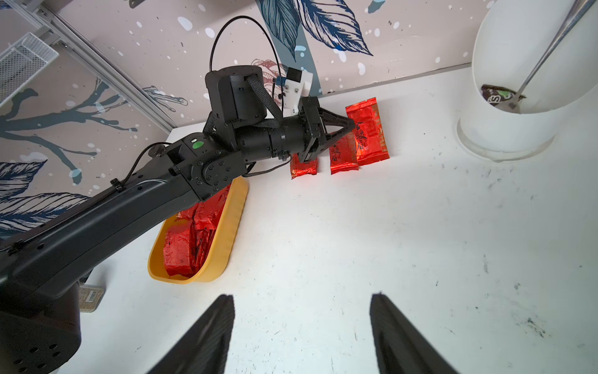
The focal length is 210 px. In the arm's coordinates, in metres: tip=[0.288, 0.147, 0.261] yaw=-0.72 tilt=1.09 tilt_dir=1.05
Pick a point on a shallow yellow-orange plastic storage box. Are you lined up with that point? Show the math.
Shallow yellow-orange plastic storage box: at (215, 265)
Where the gripper would land if lowered vertically: (365, 326)
Error right in the image ≈ -0.250 m
Error up in the image ≈ 0.088 m
Image right, in the arm's axes = (cos(yaw), sin(yaw)) = (cos(-0.72), sin(-0.72)) = (0.752, -0.659)
Image up, in the arm's axes = (-sin(yaw), cos(yaw)) = (0.659, 0.752)
Move = error right × image right + error up × image up = -0.250 × (0.752, -0.659) + 0.088 × (0.659, 0.752) = (-0.130, 0.231) m
Target = tip + move = (0.288, 0.147) + (-0.130, 0.231) = (0.158, 0.378) m
Length of the move = √((-0.130)² + 0.231²) = 0.265 m
Lined up (within 0.02 m)? 0.265 ≥ 0.02, so no
